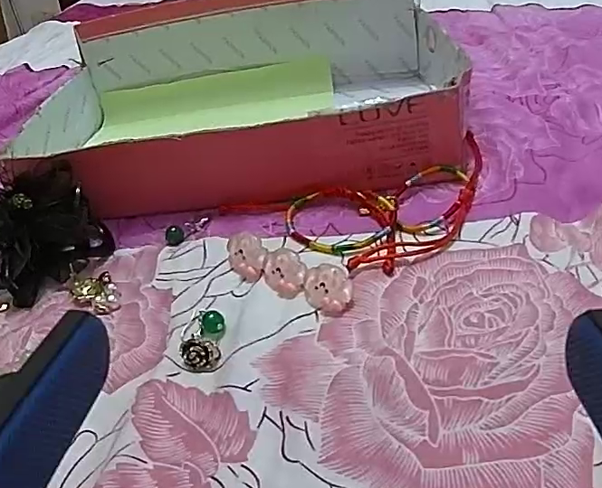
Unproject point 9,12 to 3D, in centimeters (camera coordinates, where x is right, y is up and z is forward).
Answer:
(-141.0, 103.8, 220.5)

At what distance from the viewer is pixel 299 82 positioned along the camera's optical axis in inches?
16.30

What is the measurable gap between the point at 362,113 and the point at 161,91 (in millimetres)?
224

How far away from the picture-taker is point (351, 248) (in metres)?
0.249

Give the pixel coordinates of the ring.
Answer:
(203, 343)

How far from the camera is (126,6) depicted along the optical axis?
1034mm

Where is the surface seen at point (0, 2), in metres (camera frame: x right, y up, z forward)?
(-1.440, 1.070, 2.150)

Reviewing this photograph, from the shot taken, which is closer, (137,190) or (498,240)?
(498,240)

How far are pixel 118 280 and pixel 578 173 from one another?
239 millimetres

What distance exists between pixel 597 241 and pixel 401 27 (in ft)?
0.775

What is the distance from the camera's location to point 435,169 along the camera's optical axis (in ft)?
0.910

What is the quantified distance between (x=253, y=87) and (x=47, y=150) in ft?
0.543

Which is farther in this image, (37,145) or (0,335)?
(37,145)

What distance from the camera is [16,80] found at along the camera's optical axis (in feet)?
2.075

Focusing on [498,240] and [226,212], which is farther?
[226,212]

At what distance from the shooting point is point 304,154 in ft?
0.906

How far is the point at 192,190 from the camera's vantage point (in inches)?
11.61

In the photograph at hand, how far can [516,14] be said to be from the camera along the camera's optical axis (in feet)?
1.716
